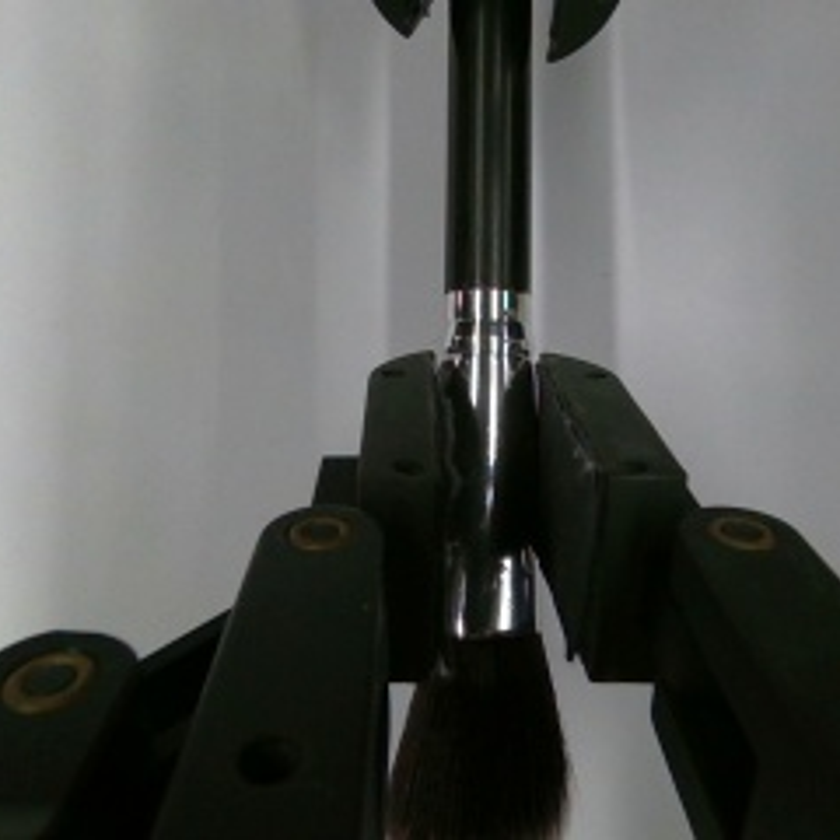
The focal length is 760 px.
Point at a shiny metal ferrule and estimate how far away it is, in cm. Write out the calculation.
Pixel: (484, 379)
Endpoints: (483, 288), (493, 634)
Size in pixels = √((493 − 483)² + (634 − 288)²) = 346 px
Real size ≈ 4.1 cm
Distance from the camera = focal length × real size ÷ size in pixels = 760 × 4.1 ÷ 346 = 9.0 cm
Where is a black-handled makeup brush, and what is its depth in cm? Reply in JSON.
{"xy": [481, 775], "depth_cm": 8.5}
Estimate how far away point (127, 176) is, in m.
0.146
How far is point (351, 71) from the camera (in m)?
0.145
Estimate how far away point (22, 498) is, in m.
0.142
